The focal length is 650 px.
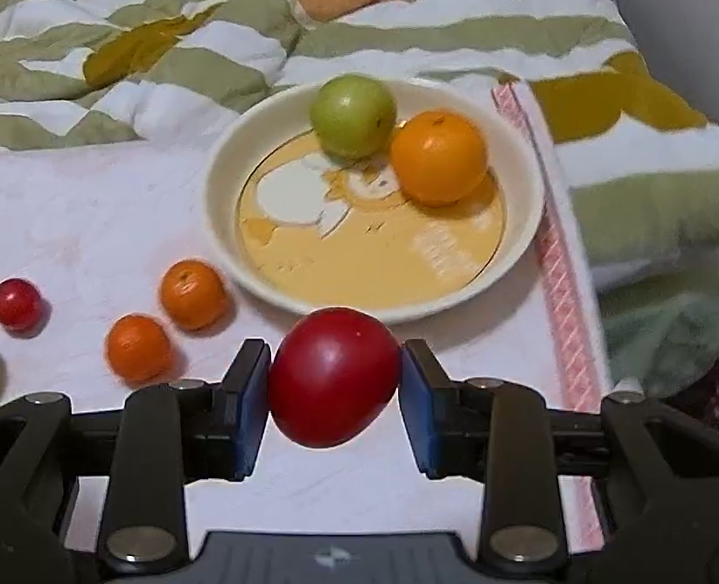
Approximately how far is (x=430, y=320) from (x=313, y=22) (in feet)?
2.145

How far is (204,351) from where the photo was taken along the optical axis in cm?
34.5

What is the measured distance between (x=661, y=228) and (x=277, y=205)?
1.163ft

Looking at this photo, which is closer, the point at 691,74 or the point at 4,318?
the point at 4,318

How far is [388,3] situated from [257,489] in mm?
790

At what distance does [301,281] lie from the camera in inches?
14.31

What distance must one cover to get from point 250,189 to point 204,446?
1.051 ft

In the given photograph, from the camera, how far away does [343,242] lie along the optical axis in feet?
1.246

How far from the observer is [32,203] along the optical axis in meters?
0.415

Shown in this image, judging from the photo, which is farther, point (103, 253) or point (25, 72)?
point (25, 72)

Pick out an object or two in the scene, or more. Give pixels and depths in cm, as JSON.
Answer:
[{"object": "green apple", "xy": [352, 116], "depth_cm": 39.0}, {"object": "small red tomato", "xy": [17, 302], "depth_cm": 33.8}, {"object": "cream bowl", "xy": [522, 221], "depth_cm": 35.9}, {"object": "red fruit", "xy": [334, 374], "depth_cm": 13.3}, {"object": "green-striped flowered quilt", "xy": [164, 11], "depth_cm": 89.2}, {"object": "pink floral tablecloth", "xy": [111, 221], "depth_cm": 40.2}]

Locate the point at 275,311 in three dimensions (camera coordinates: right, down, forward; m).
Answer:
(-0.046, 0.011, 0.358)

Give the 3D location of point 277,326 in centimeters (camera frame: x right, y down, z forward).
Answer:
(-4.4, 1.9, 35.2)

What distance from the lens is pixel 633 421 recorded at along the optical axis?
0.296 ft

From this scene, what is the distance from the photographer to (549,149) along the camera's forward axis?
0.426 meters

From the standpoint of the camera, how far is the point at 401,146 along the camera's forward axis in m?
0.375

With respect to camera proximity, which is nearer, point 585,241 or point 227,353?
point 227,353

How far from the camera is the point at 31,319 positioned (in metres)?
0.345
